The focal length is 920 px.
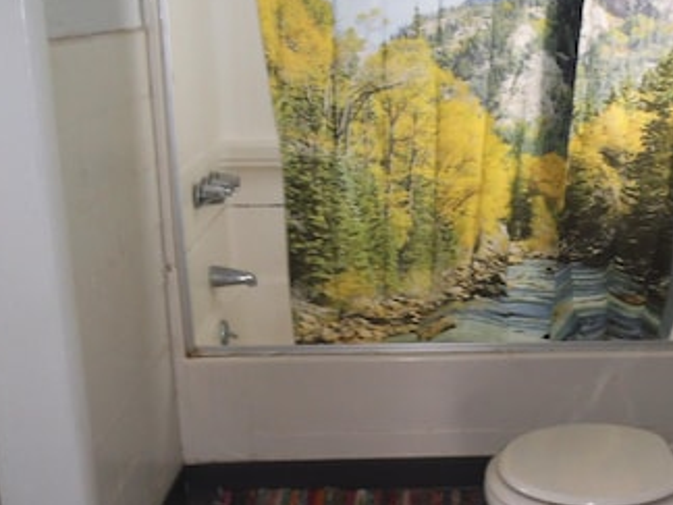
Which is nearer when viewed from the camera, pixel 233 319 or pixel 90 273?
pixel 90 273

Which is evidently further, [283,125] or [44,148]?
[283,125]

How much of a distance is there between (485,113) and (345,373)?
80cm

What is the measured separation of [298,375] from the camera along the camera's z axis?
2547mm

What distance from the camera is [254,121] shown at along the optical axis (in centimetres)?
249

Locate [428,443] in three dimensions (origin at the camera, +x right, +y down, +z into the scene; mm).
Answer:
(261, 539, 2563)

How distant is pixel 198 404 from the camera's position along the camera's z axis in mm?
2591

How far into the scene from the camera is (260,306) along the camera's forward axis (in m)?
2.56

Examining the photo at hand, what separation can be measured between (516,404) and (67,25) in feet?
4.88

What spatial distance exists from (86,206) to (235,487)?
1.07 meters

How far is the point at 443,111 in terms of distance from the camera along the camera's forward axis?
2297mm

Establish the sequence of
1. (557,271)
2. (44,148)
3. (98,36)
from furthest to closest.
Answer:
(557,271)
(98,36)
(44,148)

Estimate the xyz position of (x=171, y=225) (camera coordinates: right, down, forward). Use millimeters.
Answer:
(-423, -68, 2456)

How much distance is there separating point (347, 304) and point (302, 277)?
0.14 m

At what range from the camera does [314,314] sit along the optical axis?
2500mm

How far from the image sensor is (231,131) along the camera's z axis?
2523mm

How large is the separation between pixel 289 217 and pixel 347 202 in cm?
16

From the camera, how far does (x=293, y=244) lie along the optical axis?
245 cm

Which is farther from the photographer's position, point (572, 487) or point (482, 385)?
point (482, 385)

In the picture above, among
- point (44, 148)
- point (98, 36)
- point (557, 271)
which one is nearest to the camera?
point (44, 148)

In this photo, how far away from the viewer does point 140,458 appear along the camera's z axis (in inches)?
88.9

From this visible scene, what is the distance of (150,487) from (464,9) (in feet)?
4.62

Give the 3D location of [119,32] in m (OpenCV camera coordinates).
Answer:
(-0.48, -0.49, 2.13)
